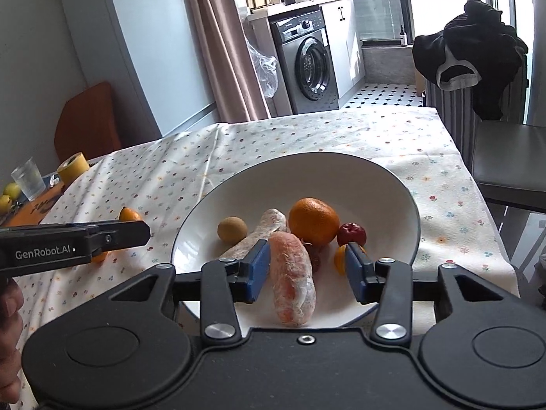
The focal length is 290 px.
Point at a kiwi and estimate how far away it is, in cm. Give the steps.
Location: (232, 229)
Edges: (219, 238), (244, 221)
Size in the image = √((244 - 219)² + (238 - 221)²) = 30 px
Physical size ≈ 2.8 cm
Depth = focal length × physical size / size in the image = 290 × 2.8 / 30 = 27.1 cm
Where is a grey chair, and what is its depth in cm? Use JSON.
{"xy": [532, 161], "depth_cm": 69.5}
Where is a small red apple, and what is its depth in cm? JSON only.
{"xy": [351, 234], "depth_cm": 22.3}
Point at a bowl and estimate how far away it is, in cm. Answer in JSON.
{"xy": [376, 185], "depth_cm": 25.7}
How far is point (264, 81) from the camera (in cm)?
145.8
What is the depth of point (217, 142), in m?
0.476
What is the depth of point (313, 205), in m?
0.233
